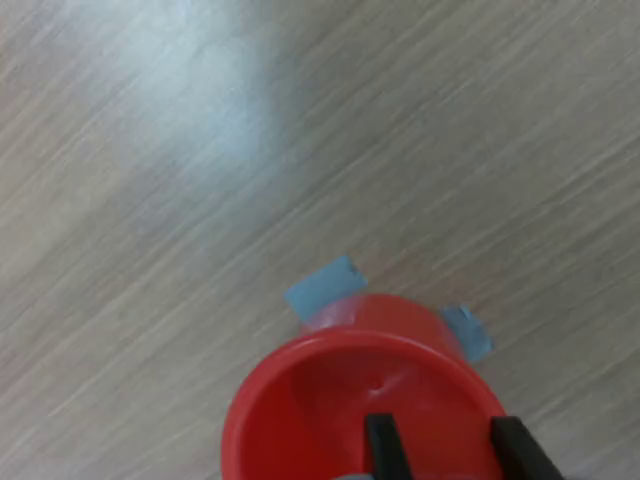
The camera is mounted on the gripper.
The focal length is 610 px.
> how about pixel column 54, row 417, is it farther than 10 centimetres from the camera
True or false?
true
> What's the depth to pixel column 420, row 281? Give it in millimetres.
Estimated at 257 millimetres.
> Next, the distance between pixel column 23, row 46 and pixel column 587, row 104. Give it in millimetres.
232 millimetres
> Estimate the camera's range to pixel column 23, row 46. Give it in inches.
The camera is 10.4 inches from pixel column 23, row 46.
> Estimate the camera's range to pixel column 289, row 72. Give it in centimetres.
I'd estimate 24.9 centimetres.
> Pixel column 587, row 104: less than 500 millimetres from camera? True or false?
true
